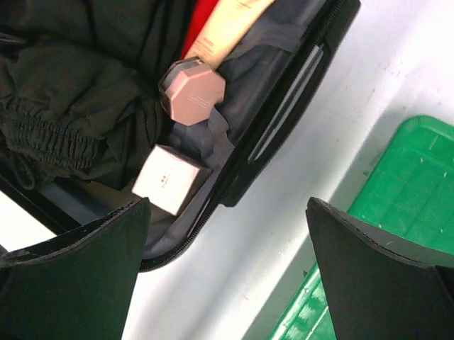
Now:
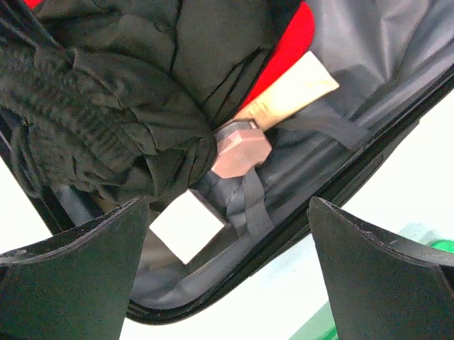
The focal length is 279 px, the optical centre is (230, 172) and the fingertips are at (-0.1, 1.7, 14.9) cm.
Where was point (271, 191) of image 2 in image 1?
[235, 122]
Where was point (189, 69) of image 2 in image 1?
[111, 23]
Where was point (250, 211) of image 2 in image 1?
[217, 148]
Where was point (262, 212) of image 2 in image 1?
[227, 145]
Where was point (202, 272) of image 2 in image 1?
[184, 215]
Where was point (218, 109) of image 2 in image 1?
[157, 58]
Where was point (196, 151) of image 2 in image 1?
[144, 108]
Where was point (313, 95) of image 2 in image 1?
[253, 15]
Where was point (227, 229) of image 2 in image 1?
[207, 173]
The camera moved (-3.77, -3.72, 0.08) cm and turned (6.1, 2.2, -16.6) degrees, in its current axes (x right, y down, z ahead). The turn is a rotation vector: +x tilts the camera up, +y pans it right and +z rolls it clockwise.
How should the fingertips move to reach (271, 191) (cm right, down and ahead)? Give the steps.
Match in image 1: (235, 122)
Lens distortion: small
With the camera's turn undone = (235, 122) rotated by (-6.1, -2.2, 16.6) degrees = (234, 154)
Shift in x = 234 − 271 = -37 px
Pixels from centre = 234 − 230 = 4 px
Depth = (focal length × move right − pixels from centre × move ahead) ÷ shift = (279 × (-3.77) − 4 × 0.08) ÷ (-37) = (-1051.83 − 0.32) ÷ (-37) = -1052.15 ÷ (-37) = 28.4 cm
Right of the camera = (x − centre x) × depth ÷ focal length = (271 − 230) × 28.4 ÷ 279 = 4.2 cm
Down from the camera = (y − centre y) × depth ÷ focal length = (191 − 172) × 28.4 ÷ 279 = 1.9 cm
Offset = (right, down, depth) − fingertips = (4.2, 1.9, 28.4) − (-0.1, 1.7, 14.9) = (4.3, 0.2, 13.5) cm
Between the fingers? no
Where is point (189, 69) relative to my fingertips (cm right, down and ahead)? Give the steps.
Match in image 1: (111, 23)
Lens distortion: small
With the camera's turn undone = (111, 23) rotated by (-6.1, -2.2, 16.6) degrees = (147, 30)
Shift in x = 147 − 189 = -42 px
Pixels from centre = 147 − 230 = -83 px
Depth = (focal length × move right − pixels from centre × move ahead) ÷ shift = (279 × (-3.77) − (-83) × 0.08) ÷ (-42) = (-1051.83 − (-6.64)) ÷ (-42) = -1045.19 ÷ (-42) = 24.9 cm
Right of the camera = (x − centre x) × depth ÷ focal length = (189 − 230) × 24.9 ÷ 279 = -3.7 cm
Down from the camera = (y − centre y) × depth ÷ focal length = (69 − 172) × 24.9 ÷ 279 = -9.2 cm
Offset = (right, down, depth) − fingertips = (-3.7, -9.2, 24.9) − (-0.1, 1.7, 14.9) = (-3.6, -10.9, 10.0) cm
Between the fingers? no
